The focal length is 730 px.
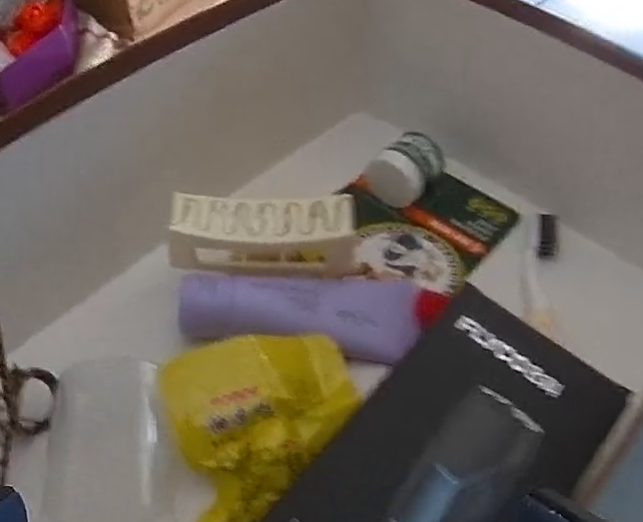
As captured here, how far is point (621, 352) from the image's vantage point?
0.342 m

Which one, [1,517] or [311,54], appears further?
[311,54]

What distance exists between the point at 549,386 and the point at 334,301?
0.116m

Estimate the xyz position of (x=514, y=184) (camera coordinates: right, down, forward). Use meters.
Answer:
(0.109, -0.044, 0.411)

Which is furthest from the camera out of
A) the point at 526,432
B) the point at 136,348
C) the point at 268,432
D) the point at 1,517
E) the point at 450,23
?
the point at 450,23

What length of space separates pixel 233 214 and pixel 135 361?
0.268ft

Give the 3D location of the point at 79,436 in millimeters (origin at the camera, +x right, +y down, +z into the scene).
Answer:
(-98, 71, 286)

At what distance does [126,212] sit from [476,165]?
0.655ft

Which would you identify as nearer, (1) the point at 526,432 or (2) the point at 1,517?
(2) the point at 1,517

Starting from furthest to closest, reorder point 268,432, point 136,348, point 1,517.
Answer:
point 136,348 > point 268,432 > point 1,517

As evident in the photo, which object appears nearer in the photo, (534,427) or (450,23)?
(534,427)

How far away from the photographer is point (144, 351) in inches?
13.23

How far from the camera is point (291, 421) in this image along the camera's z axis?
0.290 meters

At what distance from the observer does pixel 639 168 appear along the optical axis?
346 millimetres

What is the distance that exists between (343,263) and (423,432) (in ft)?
0.375

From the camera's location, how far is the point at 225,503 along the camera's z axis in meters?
0.278

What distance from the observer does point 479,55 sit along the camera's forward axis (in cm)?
37.8

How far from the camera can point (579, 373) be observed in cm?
25.4

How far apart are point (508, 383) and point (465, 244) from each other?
14.5cm

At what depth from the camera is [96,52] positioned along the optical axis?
101.3 centimetres

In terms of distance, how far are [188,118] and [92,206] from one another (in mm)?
63

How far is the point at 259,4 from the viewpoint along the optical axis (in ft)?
1.141

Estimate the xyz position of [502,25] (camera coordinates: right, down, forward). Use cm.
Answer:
(9.3, -12.0, 35.9)
